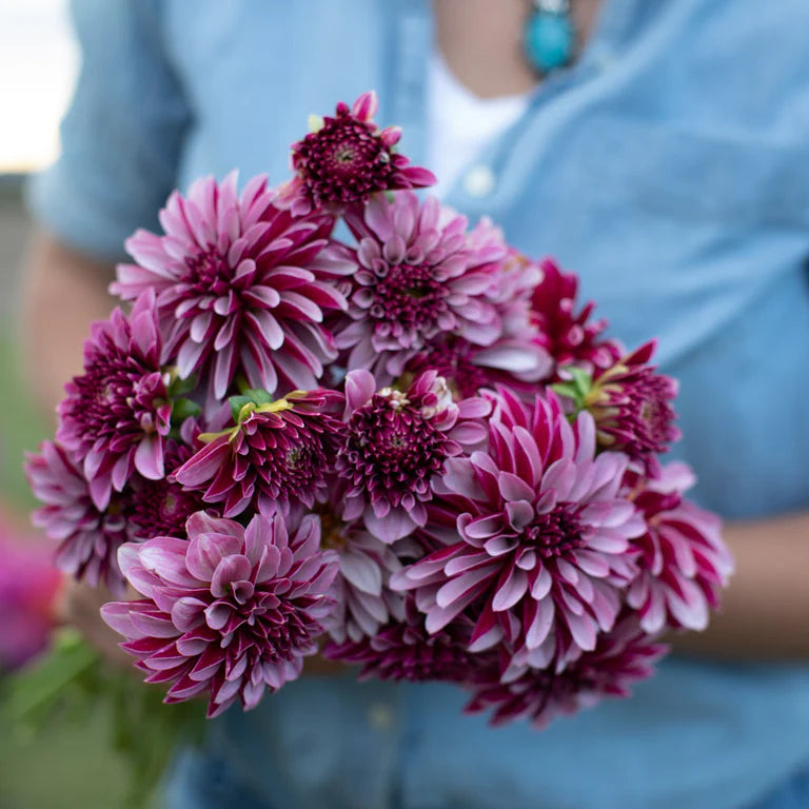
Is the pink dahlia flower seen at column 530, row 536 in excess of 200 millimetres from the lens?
yes
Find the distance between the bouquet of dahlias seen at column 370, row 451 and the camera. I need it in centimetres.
54.3 centimetres.
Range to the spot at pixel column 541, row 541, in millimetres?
Around 560 millimetres.
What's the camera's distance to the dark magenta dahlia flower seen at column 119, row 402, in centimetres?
It's 56.2 centimetres away.
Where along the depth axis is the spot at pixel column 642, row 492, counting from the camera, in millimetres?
Approximately 615 millimetres.
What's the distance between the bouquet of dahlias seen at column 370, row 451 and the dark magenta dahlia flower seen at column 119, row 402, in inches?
~4.0 inches
